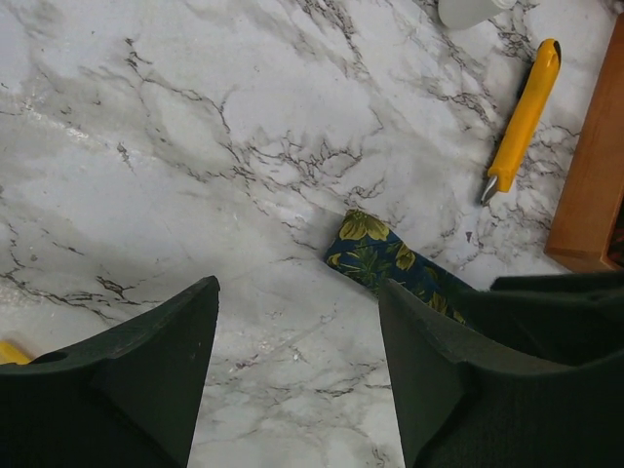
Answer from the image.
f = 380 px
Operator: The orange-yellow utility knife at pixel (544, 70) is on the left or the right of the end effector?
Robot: Right
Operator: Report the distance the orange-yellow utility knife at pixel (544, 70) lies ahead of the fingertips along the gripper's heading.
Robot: Around 8.5 inches
